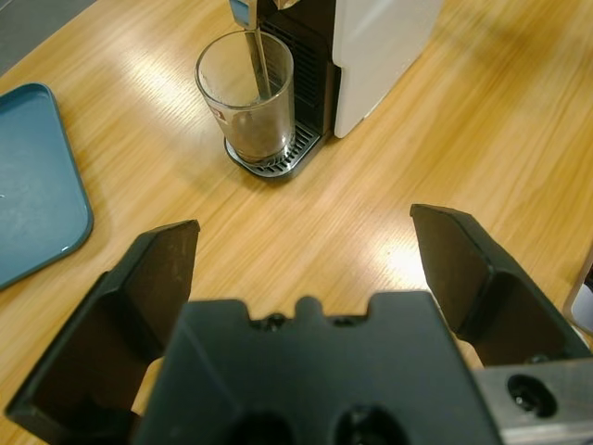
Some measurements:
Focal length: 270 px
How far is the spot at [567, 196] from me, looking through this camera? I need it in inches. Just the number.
11.3
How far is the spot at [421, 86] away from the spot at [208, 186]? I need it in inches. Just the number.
10.8
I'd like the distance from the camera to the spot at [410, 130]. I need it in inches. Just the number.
12.2
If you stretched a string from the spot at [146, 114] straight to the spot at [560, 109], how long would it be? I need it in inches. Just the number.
19.2
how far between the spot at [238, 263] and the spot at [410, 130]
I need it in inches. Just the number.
9.4
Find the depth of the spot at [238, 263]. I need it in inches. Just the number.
10.7
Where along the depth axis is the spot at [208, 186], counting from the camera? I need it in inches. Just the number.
11.6
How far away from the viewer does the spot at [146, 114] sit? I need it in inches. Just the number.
12.7
